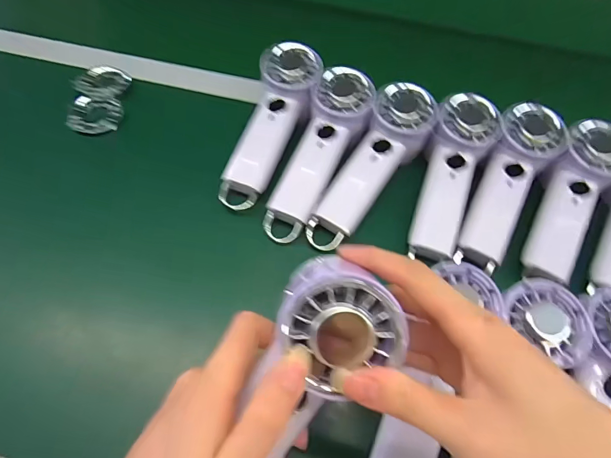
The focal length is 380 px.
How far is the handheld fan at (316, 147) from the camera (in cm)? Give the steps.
Edge pixels: (356, 69), (283, 243)
Real size ≈ 19.2 cm
Apparent size = √((356 − 283)² + (243 − 69)²) = 189 px
Distance from the camera = focal length × real size ÷ apparent size = 380 × 19.2 ÷ 189 = 38.6 cm
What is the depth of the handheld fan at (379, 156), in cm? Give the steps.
Edge pixels: (418, 85), (328, 251)
Real size ≈ 19.3 cm
Apparent size = √((418 − 328)² + (251 − 85)²) = 189 px
Distance from the camera = focal length × real size ÷ apparent size = 380 × 19.3 ÷ 189 = 38.8 cm
